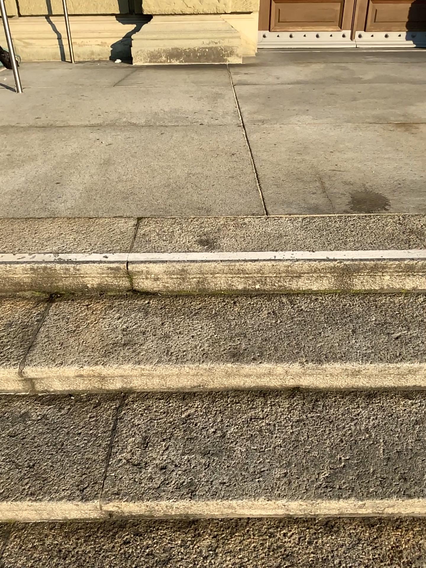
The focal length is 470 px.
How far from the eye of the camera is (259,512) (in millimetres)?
1172

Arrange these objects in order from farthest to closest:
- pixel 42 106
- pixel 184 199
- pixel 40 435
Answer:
pixel 42 106 → pixel 184 199 → pixel 40 435

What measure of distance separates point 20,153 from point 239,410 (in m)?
1.88

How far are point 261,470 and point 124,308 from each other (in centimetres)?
64

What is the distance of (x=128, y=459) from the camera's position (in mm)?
1170

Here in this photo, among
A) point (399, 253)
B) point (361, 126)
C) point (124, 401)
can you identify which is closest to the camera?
point (124, 401)

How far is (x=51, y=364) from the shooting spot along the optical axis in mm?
1302

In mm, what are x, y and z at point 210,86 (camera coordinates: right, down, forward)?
(-11, -1677, 4129)

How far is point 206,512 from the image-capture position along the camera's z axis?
1.17m

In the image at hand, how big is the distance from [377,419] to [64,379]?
2.89ft

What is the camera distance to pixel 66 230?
165 cm

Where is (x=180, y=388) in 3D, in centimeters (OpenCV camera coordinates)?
(-9, 32, 137)

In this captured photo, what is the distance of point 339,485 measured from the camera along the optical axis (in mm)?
1104

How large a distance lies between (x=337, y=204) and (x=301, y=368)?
2.56 feet

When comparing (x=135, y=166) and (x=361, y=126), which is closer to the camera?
(x=135, y=166)

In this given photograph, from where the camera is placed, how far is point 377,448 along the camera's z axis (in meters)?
1.19

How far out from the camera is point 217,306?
4.89 ft

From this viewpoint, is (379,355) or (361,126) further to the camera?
(361,126)

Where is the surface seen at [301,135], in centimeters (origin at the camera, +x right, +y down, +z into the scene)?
(51, -81, 268)

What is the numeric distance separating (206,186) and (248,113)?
1.42 meters

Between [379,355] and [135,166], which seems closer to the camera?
[379,355]

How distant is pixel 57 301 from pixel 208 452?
70cm

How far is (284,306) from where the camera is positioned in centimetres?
149
